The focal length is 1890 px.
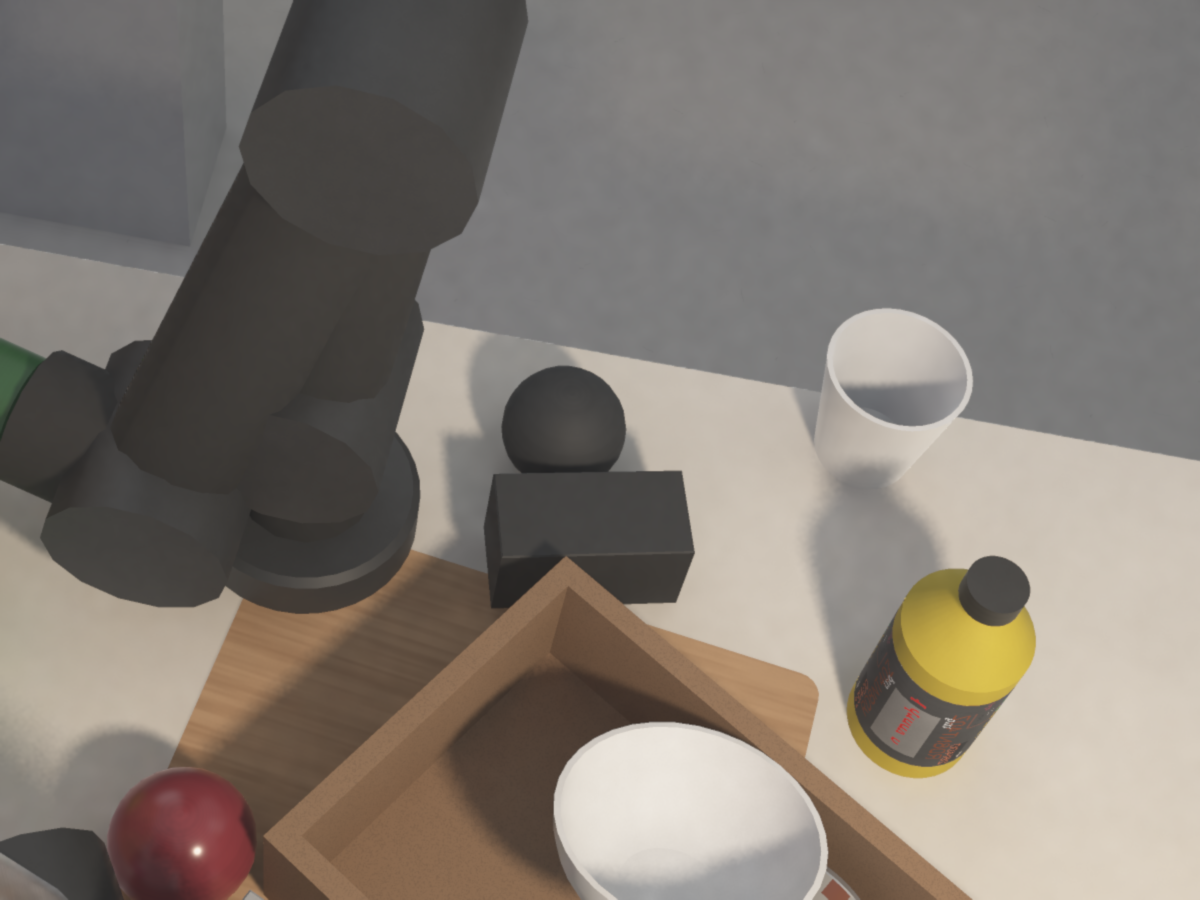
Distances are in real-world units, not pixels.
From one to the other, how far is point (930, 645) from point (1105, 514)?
0.786ft

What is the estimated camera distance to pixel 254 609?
38.01 inches

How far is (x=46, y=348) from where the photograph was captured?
1033mm

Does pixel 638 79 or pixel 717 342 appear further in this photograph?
pixel 638 79

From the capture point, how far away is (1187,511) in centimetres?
108.5

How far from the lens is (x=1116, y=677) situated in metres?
1.02

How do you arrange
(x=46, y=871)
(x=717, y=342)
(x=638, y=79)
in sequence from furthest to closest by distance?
(x=638, y=79) → (x=717, y=342) → (x=46, y=871)

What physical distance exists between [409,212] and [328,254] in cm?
5.5

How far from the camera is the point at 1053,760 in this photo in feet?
3.23

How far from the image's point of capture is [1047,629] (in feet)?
3.38

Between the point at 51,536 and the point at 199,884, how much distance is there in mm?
177

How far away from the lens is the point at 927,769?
96.0 cm

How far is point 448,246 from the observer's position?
232.1 centimetres

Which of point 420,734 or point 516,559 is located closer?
point 420,734

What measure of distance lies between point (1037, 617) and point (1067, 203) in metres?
1.58

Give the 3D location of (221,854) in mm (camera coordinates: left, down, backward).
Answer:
(167, 178, -836)

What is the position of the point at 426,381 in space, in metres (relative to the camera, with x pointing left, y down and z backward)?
(0.097, -0.038, -1.057)

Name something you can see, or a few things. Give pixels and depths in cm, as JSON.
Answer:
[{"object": "cup", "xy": [890, 387], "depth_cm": 107.1}]
